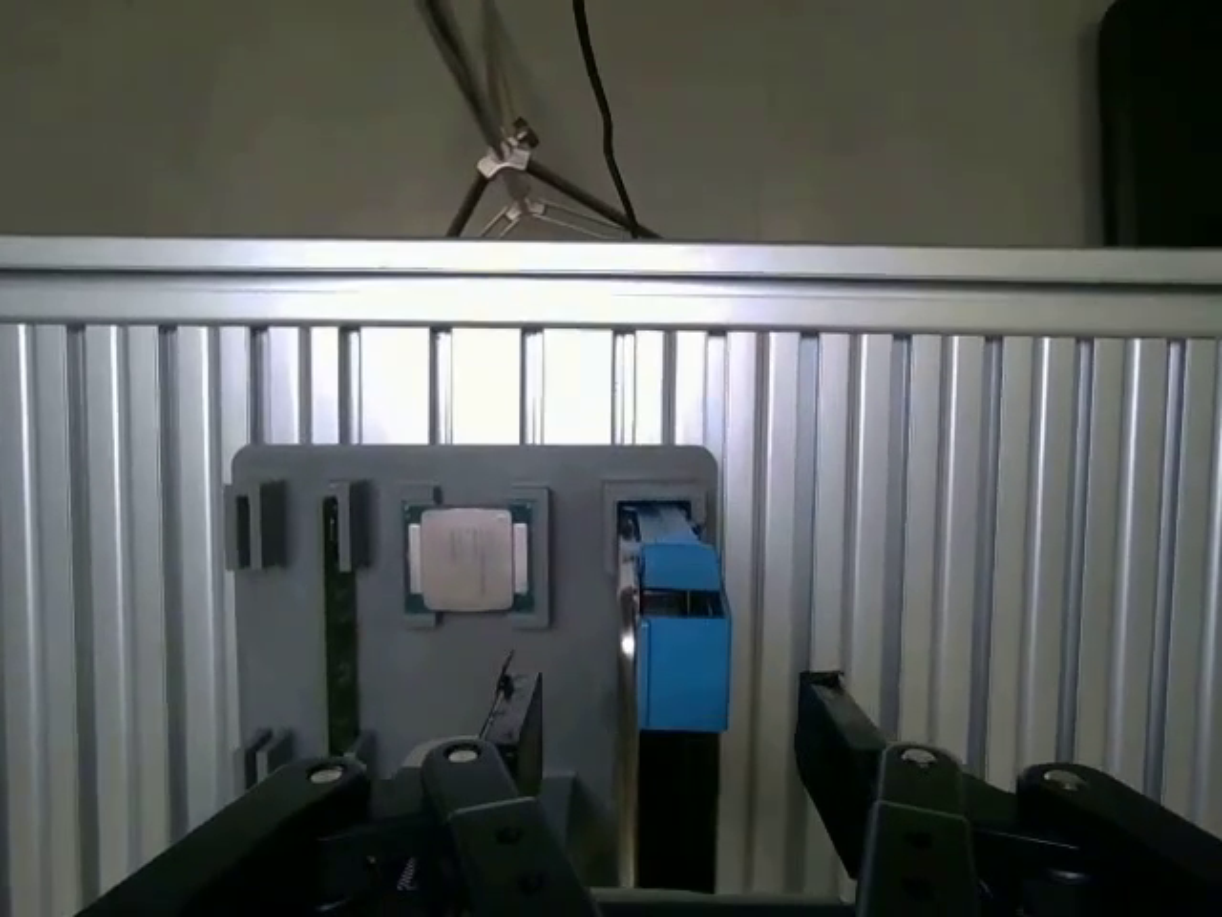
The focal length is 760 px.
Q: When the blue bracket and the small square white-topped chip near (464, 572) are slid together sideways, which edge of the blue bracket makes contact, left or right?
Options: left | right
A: left
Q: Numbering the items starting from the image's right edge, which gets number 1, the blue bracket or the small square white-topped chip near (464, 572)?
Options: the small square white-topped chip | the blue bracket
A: the blue bracket
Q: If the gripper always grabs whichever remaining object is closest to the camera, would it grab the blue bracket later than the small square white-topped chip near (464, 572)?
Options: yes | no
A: no
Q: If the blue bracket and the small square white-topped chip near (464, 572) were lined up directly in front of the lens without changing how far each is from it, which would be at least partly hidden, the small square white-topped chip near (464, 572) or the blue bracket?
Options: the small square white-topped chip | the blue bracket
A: the small square white-topped chip
